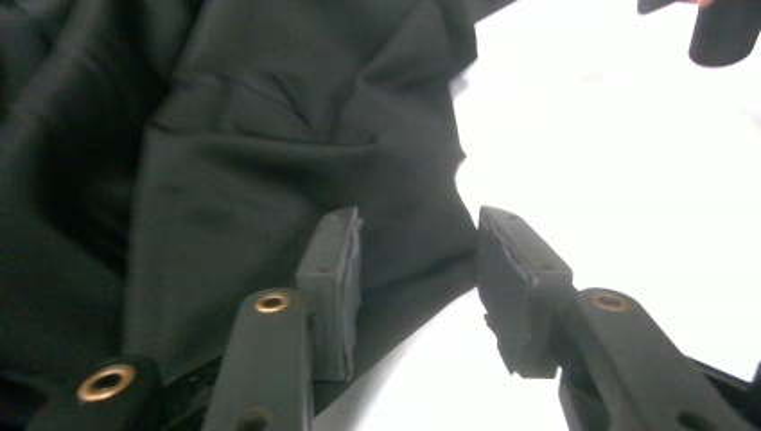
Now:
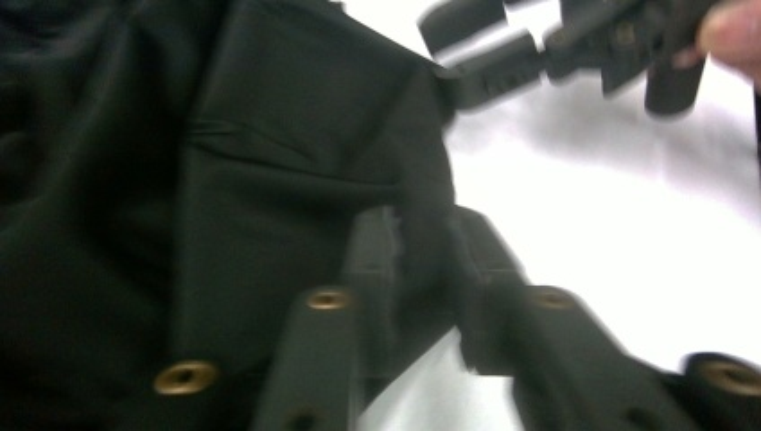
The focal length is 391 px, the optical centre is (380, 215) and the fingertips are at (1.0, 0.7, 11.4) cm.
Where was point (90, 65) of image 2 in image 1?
[65, 16]
